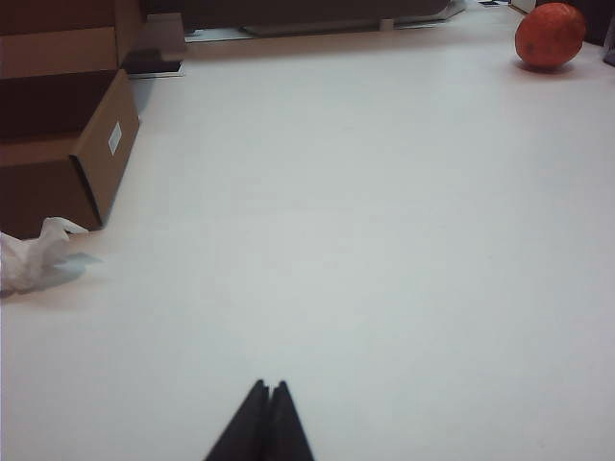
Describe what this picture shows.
A dark gripper tip points over a mostly bare white surface, with a brown box and a crumpled whitish piece of material on the left, a round orange-red object at the top right, and dark equipment along the back.
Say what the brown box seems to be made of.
It seems to be made of cardboard.
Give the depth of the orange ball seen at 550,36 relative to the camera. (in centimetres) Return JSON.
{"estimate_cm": 52.4}
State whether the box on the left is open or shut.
The box is open.
